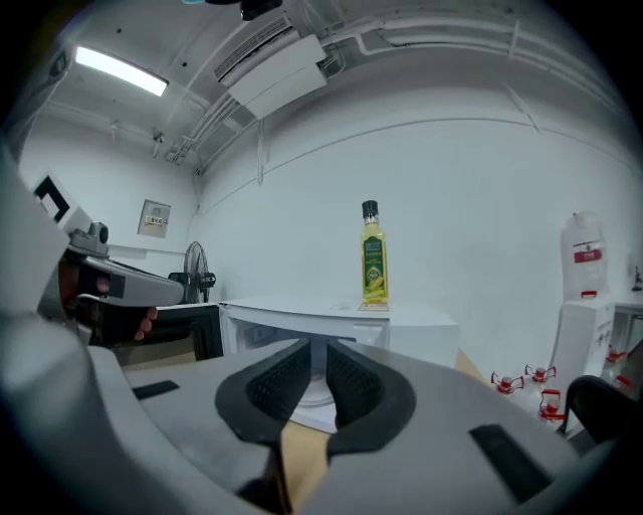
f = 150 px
> What's the camera depth reading for the spot at column 288, row 224? Round it. Reply in plain English.
1.13 m.
> What's the camera depth reading for the spot at column 299, row 200? Round it. Reply in plain English.
1.11 m.
> What's the camera depth reading for the spot at column 461, row 271? Round it. Reply in plain English.
0.62 m.
> What's the camera depth reading for the spot at column 189, row 258? Round it. Reply in plain English.
1.32 m.
> What's the camera depth reading for the spot at column 365, row 267? Round it. Reply in plain English.
0.28 m.
